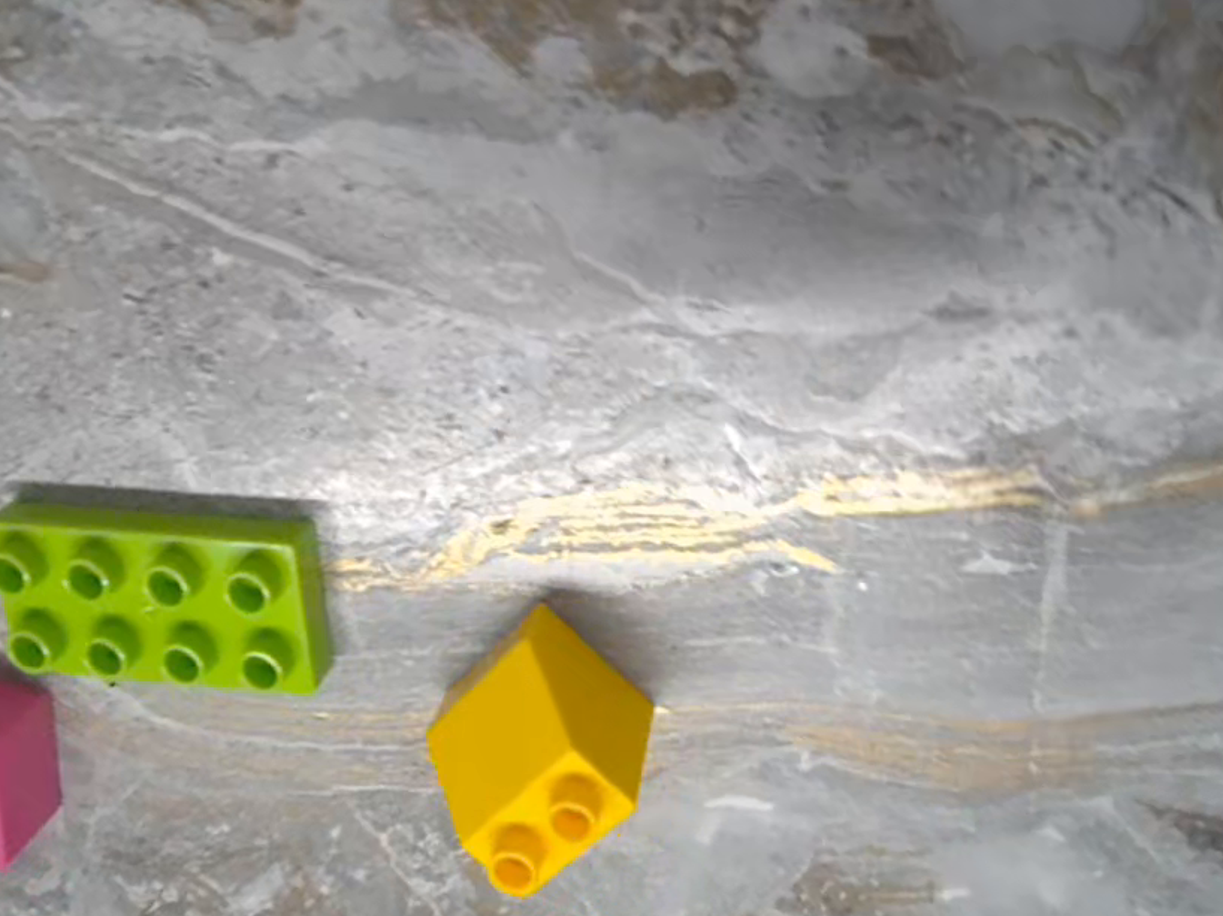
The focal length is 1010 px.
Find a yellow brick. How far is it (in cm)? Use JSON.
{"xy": [538, 737], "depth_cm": 18.0}
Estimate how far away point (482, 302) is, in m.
0.17
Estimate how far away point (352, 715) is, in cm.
21.4
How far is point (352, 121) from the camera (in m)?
0.17
